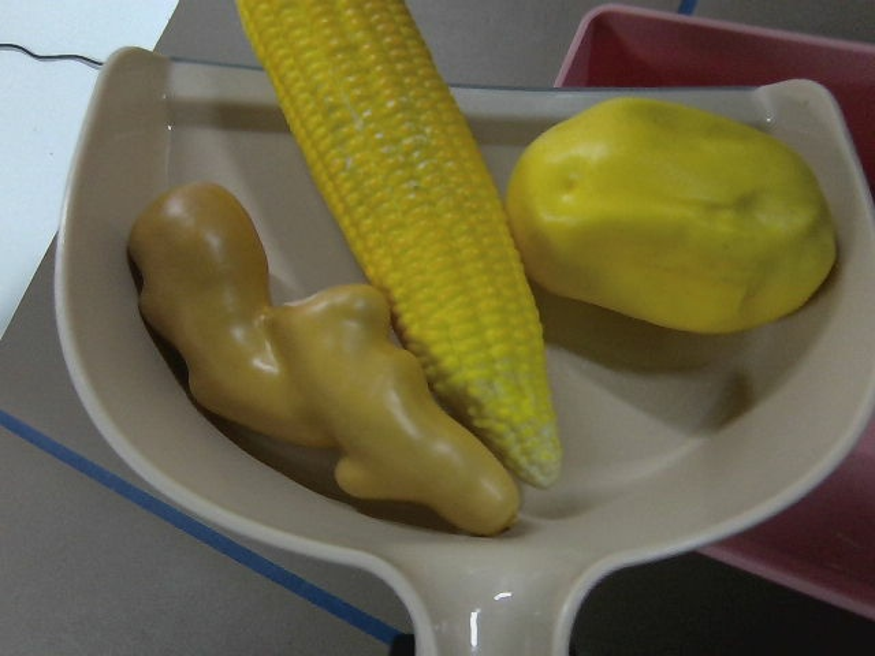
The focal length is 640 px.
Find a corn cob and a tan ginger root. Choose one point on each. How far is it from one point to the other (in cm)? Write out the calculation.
Corn cob: pixel (380, 130), depth: about 17.2 cm
Tan ginger root: pixel (308, 372), depth: about 15.3 cm
Difference across the image: about 6.6 cm
Depth difference = 17.2 - 15.3 = 1.9 cm
Distance = sqrt(difference across the image^2 + depth difference^2) = sqrt(6.6^2 + 1.9^2) = 6.9 cm
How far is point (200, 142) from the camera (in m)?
0.22
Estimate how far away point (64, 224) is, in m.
0.17
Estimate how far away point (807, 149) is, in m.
0.20
